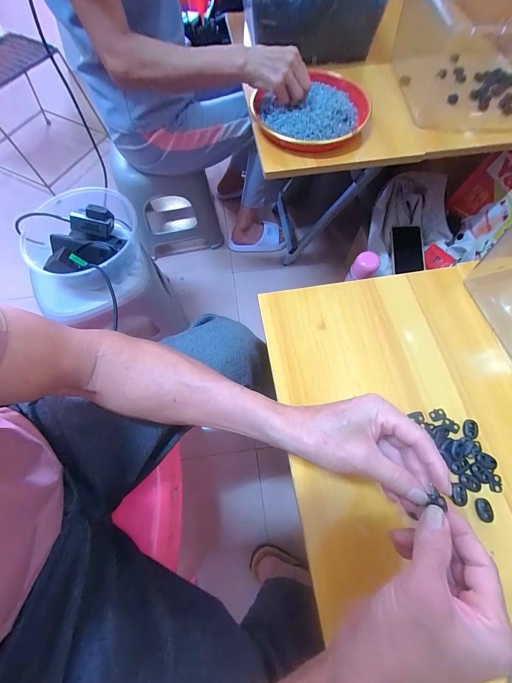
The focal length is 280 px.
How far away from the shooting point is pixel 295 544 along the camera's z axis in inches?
26.65

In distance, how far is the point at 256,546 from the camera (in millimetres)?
693

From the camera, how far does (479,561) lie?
20.5cm

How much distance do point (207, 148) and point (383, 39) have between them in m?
0.52

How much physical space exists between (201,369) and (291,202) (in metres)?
0.89

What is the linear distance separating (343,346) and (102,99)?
2.403 ft

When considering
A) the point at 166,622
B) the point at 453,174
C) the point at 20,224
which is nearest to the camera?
the point at 166,622

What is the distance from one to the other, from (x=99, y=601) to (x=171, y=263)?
2.999 ft

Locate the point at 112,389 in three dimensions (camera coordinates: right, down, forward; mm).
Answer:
(-152, 51, 300)

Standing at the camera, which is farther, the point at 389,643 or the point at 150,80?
the point at 150,80

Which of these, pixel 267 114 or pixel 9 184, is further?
pixel 9 184

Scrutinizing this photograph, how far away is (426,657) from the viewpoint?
6.87 inches

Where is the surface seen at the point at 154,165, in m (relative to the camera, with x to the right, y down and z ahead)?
(-0.262, -0.458, 0.736)

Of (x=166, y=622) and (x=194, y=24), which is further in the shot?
(x=194, y=24)

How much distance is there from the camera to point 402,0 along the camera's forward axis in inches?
25.81

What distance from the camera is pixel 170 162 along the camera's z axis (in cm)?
73.9

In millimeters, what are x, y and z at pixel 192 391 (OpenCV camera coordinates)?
(-65, 51, 290)

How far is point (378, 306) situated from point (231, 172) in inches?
37.41

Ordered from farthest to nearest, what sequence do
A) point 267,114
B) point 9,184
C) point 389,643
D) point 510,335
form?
point 9,184 → point 267,114 → point 510,335 → point 389,643

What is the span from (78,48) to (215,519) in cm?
106.8

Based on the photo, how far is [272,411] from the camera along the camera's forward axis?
26.9 cm

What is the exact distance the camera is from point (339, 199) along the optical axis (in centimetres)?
81.1

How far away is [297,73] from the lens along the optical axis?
49.7 centimetres
